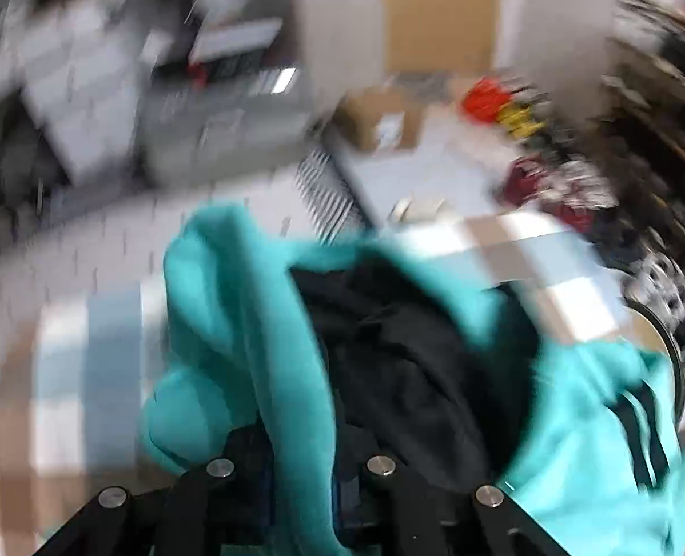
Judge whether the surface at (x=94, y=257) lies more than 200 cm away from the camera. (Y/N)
N
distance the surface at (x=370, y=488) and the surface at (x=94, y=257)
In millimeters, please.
about 1106 mm
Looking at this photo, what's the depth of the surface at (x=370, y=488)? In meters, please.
about 0.070 m
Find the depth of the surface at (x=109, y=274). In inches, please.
about 32.5 in
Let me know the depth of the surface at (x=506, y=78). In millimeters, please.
about 1560 mm
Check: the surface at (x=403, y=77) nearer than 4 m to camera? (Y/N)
Y
